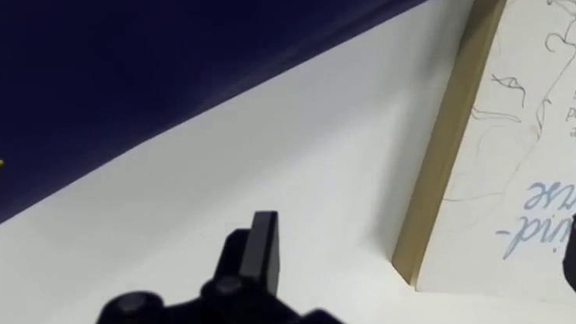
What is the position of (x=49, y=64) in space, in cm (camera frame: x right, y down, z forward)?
(-7.6, -3.1, 17.4)

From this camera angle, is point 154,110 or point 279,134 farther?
point 279,134

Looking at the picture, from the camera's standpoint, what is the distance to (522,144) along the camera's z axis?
0.256m

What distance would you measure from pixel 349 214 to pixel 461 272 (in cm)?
6.4

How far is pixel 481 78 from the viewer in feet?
0.791

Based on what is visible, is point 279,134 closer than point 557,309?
Yes

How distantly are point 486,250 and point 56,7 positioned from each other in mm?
220

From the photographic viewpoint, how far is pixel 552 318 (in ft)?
1.046

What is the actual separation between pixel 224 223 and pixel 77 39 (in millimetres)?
117

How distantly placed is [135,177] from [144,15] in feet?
0.303

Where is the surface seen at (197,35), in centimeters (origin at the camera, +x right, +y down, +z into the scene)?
(-3.0, -4.3, 18.0)

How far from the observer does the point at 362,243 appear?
0.912 feet

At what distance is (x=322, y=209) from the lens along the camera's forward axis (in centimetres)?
26.8

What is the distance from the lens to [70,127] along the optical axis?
0.180 meters

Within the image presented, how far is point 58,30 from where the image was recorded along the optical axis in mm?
171

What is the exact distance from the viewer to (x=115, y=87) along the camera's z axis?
0.589 feet

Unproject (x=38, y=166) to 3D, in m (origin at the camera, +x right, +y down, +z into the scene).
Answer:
(-0.083, 0.002, 0.181)

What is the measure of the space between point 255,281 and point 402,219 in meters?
0.175

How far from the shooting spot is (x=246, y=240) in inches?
5.49

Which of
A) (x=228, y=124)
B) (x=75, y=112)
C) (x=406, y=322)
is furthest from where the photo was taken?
(x=406, y=322)

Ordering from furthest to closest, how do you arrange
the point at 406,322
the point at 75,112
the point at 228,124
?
the point at 406,322 > the point at 228,124 > the point at 75,112

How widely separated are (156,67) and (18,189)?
0.061 m

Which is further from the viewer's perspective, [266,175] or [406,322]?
[406,322]
